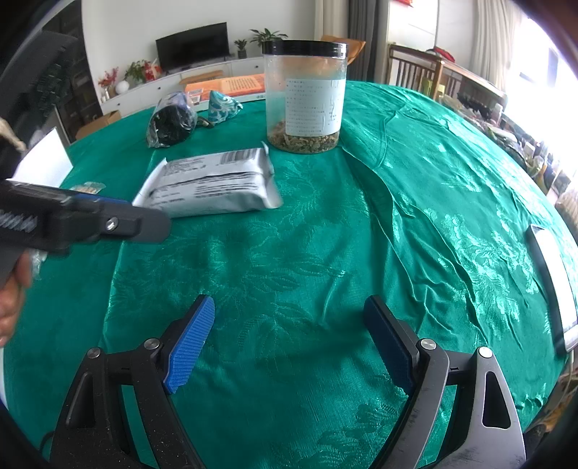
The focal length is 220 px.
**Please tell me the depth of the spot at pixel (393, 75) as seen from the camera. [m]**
1.650 m

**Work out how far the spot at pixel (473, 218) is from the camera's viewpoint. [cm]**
15.6 cm

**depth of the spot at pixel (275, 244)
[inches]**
5.7 in

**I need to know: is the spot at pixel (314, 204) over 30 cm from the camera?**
no

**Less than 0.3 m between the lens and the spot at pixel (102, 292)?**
yes

